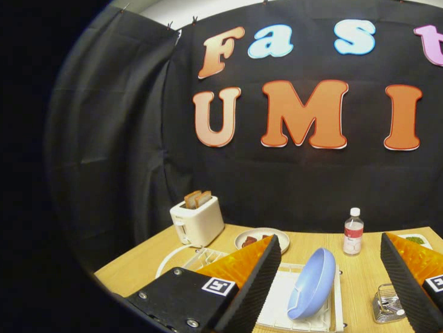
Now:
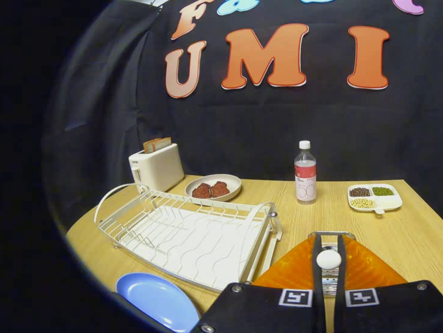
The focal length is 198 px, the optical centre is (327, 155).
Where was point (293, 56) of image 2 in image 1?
[334, 117]
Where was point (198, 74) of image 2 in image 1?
[234, 125]
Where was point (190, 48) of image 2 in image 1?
[222, 94]
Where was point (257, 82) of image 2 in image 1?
[298, 142]
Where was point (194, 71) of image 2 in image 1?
[229, 120]
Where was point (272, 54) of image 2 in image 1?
[313, 114]
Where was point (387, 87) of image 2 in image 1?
[418, 147]
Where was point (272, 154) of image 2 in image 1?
[311, 209]
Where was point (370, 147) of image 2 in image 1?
[402, 201]
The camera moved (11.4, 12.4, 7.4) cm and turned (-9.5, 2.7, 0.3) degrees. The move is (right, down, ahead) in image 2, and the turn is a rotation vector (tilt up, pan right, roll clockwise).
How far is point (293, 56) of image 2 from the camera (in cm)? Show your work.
In image 1: (334, 117)
Lens distortion: too large to triangulate
Estimated depth ≈ 63.5 cm
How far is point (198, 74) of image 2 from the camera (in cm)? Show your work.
In image 1: (234, 125)
Lens distortion: too large to triangulate
Estimated depth ≈ 65.0 cm
